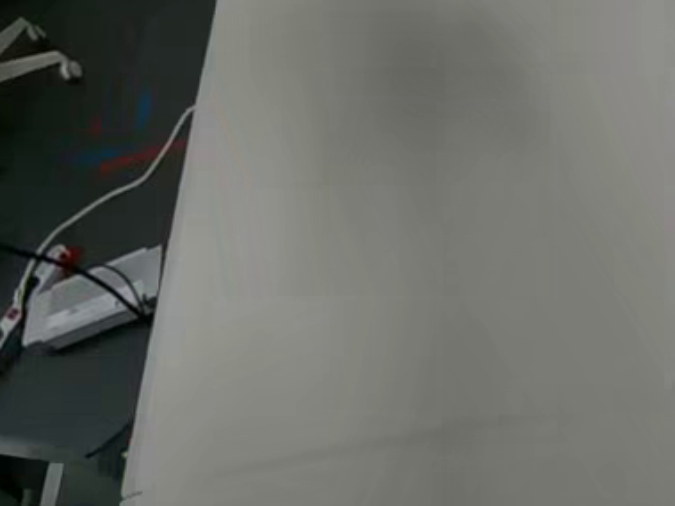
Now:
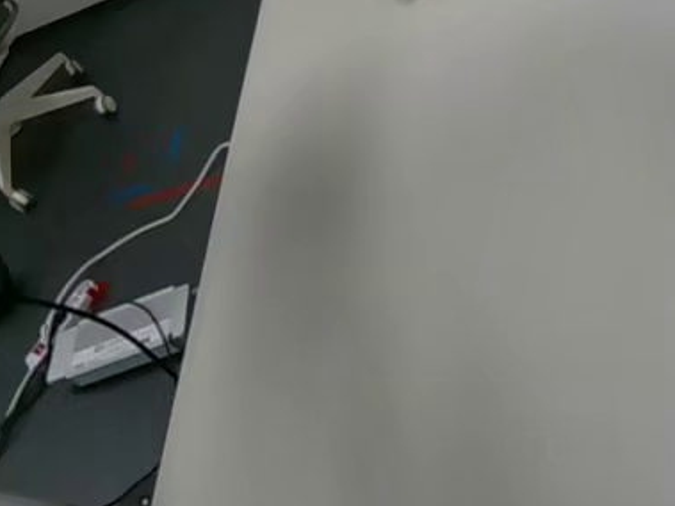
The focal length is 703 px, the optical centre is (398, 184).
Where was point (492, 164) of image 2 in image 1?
[447, 103]
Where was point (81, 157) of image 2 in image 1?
[47, 124]
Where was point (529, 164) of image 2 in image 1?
[481, 101]
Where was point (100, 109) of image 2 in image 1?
[65, 75]
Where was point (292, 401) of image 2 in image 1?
[264, 323]
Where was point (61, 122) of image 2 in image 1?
[25, 88]
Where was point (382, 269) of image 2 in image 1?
[345, 202]
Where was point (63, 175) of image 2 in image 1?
[29, 142]
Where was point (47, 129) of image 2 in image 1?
[11, 96]
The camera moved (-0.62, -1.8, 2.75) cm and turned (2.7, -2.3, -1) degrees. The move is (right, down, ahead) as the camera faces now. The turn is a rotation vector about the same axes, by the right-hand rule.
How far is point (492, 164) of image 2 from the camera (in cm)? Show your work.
Match in image 1: (447, 103)
Lens distortion: small
Corrected for the turn = (447, 103) rotated by (-2.7, 2.3, 1) degrees = (476, 137)
Parallax in y = 137 - 164 = -27 px
Pixels from centre = 137 - 184 = -47 px
Depth = (focal length * move down - pixels from centre * move ahead) / parallax = (703 * (-1.8) - (-47) * 2.75) / (-27) = (-1265.4 - (-129.25)) / (-27) = -1136.15 / (-27) = 42.1 cm
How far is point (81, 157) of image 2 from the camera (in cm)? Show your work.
Match in image 1: (47, 124)
Lens distortion: small
Corrected for the turn = (47, 124) rotated by (-2.7, 2.3, 1) degrees = (83, 152)
Parallax in y = 152 - 157 = -5 px, too small to triangulate
Depth: about 214.4 cm
